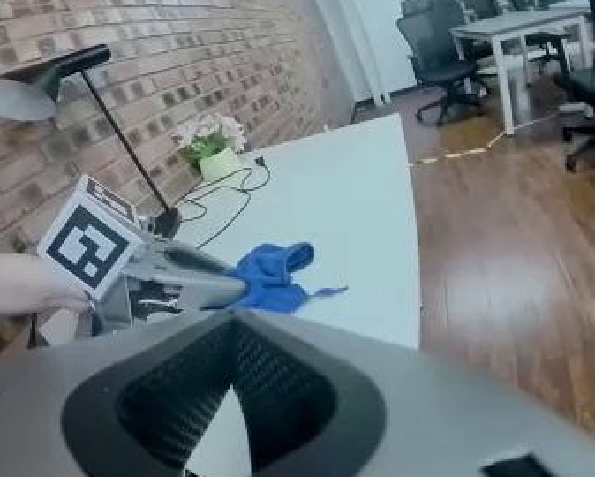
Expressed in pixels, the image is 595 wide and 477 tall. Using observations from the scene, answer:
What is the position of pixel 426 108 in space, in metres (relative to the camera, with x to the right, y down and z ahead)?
(1.415, -1.273, 2.534)

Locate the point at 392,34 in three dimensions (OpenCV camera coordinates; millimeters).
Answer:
(1326, -2408, 2684)

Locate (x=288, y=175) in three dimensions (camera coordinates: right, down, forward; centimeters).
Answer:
(-1.8, -14.3, 60.5)

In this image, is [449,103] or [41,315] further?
[449,103]

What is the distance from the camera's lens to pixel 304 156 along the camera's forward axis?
26.33 inches

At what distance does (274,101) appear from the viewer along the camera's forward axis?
1313mm

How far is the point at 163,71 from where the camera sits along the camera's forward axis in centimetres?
64.2

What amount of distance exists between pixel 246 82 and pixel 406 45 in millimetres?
2837

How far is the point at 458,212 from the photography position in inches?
55.19

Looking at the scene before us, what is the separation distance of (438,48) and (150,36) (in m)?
2.604

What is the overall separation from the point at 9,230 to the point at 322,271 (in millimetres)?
555

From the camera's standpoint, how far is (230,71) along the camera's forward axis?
964 millimetres

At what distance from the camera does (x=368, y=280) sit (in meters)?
0.300

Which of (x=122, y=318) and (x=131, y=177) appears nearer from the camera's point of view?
(x=122, y=318)

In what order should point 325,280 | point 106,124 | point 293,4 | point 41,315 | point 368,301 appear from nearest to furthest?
1. point 368,301
2. point 325,280
3. point 41,315
4. point 106,124
5. point 293,4

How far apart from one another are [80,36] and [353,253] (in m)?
0.785

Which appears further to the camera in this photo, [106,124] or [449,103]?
[449,103]

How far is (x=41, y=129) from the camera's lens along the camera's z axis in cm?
35.5

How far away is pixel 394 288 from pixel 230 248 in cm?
26.4

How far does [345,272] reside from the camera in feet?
1.048

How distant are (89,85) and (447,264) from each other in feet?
4.728

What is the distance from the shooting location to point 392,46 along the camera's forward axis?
2.785 m

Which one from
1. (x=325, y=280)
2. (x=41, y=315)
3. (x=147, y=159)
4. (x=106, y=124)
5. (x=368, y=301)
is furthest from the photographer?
(x=147, y=159)
